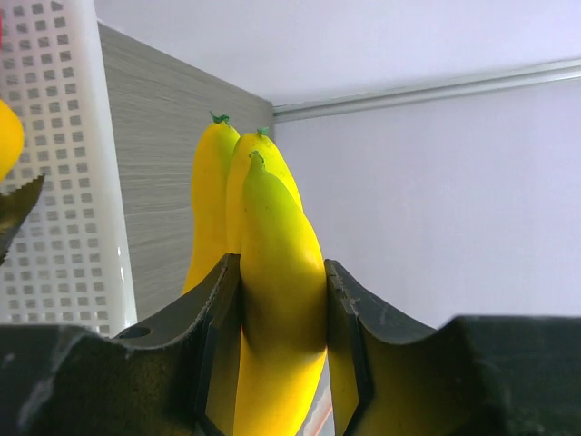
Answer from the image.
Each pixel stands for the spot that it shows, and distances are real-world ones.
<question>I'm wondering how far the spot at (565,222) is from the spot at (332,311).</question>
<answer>~73.1cm</answer>
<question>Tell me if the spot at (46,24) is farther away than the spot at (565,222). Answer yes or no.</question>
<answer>no</answer>
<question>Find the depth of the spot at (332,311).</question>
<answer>~10.8cm</answer>
